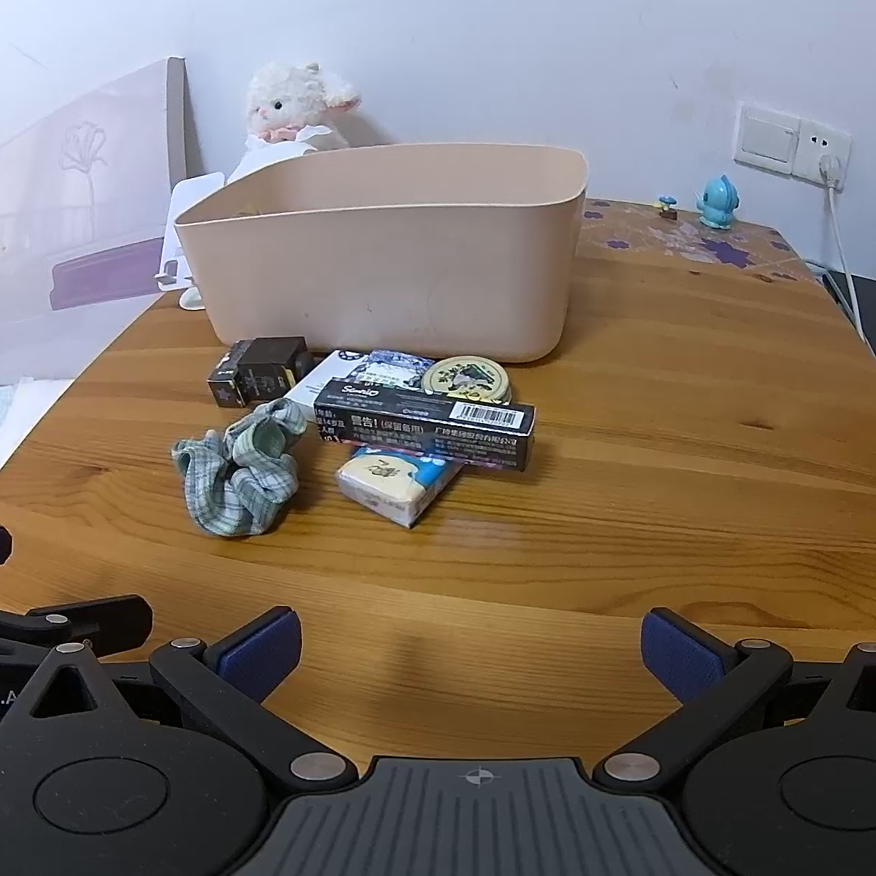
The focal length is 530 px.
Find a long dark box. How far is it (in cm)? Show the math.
Location: (353, 412)
Endpoints: (419, 451), (427, 394)
Size in the image = sqrt((427 - 419)^2 + (451 - 394)^2) = 58 px
Real size ≈ 2.9 cm
Depth = focal length * real size / size in the image = 530 * 2.9 / 58 = 26.5 cm
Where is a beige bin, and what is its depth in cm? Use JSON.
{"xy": [412, 248], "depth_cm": 28.6}
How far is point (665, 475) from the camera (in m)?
0.286
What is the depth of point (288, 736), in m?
0.063
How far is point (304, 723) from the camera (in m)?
0.197
